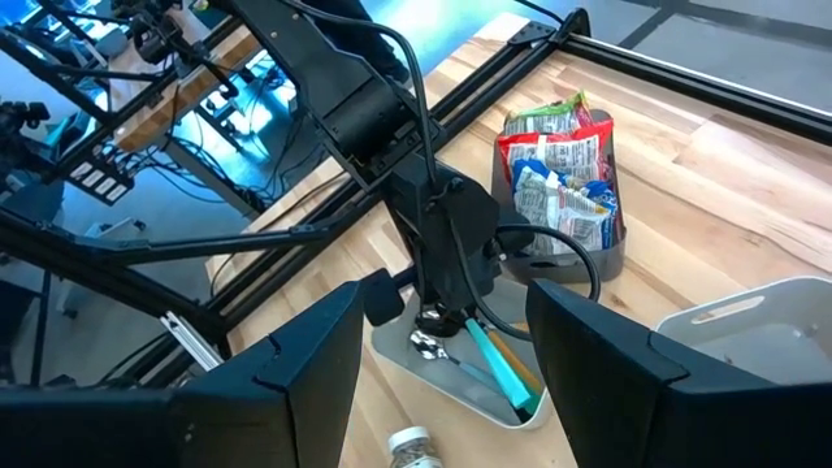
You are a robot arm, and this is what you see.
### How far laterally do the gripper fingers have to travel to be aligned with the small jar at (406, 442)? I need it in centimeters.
1.7 cm to the left

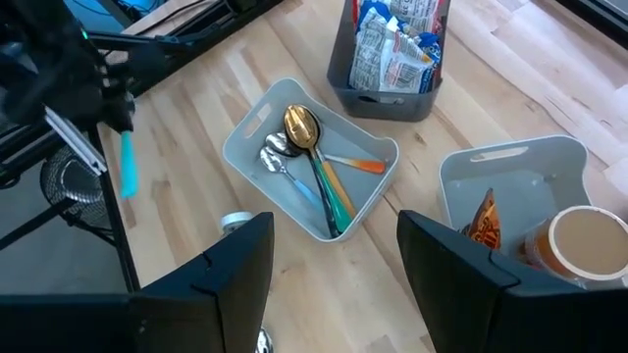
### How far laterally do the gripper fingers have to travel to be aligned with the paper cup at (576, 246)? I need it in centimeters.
20.1 cm to the right

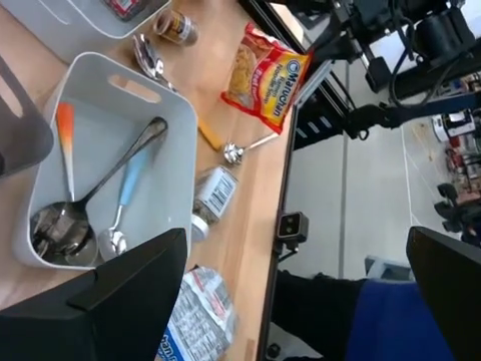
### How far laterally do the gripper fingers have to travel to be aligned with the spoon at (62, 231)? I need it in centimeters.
19.5 cm to the left

